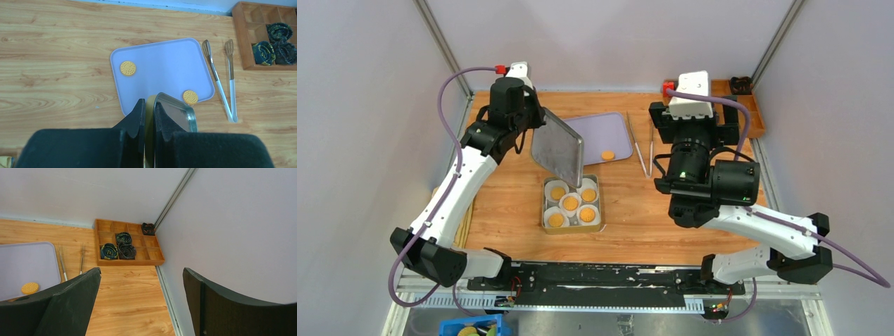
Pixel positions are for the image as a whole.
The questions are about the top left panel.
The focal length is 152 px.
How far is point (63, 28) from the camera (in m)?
0.458
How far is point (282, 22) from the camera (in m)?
0.550
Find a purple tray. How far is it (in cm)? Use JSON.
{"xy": [164, 66], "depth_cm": 49.1}
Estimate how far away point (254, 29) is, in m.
0.592
